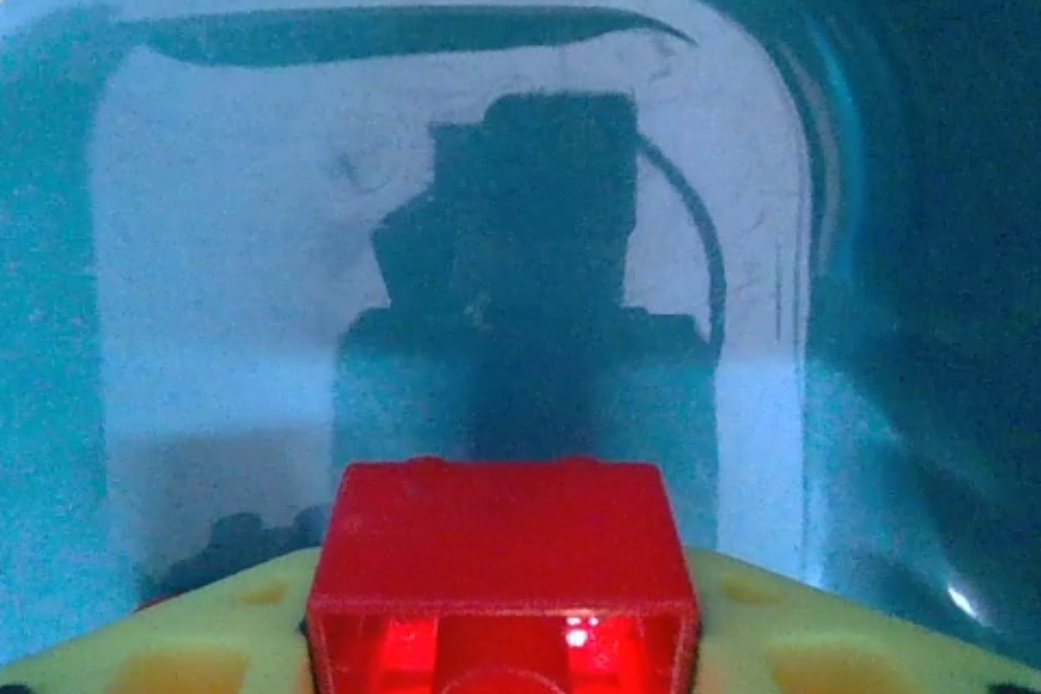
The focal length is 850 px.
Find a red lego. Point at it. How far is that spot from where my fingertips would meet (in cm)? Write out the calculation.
Where the fingertips would meet: pixel (503, 595), depth ≈ 9.3 cm
Red lego: pixel (504, 608), depth ≈ 7.1 cm
Ahead = object depth - fingertip depth = 7.1 - 9.3 = -2.2 cm
Right of the fingertips ≈ 0.0 cm
Down from the fingertips ≈ -0.7 cm
Distance = √(ahead² + right² + down²) = √((-2.2)² + 0.0² + (-0.7)²) = 2.3 cm
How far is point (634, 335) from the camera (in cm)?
12.1
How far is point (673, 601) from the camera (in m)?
0.071
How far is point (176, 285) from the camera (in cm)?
12.3
